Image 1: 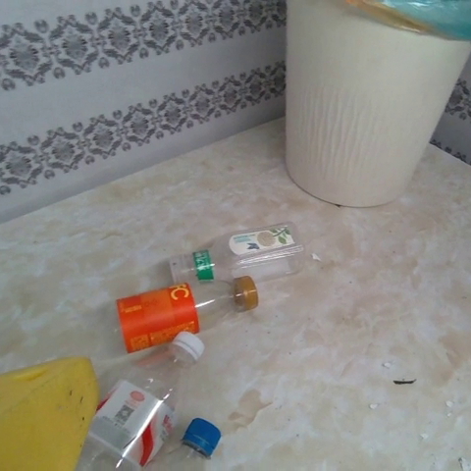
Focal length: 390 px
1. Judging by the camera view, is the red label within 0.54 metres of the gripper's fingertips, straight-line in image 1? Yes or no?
yes
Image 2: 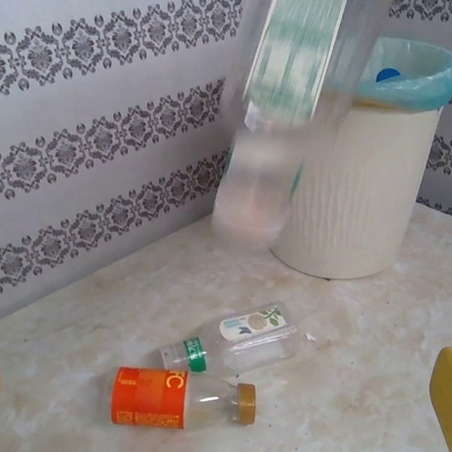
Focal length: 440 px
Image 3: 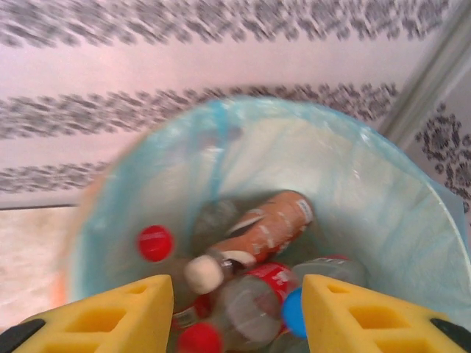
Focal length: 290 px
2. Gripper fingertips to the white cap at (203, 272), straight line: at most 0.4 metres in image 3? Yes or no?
yes
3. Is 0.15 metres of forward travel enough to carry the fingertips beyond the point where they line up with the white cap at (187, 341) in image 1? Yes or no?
no
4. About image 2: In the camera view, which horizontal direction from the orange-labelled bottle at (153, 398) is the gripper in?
right
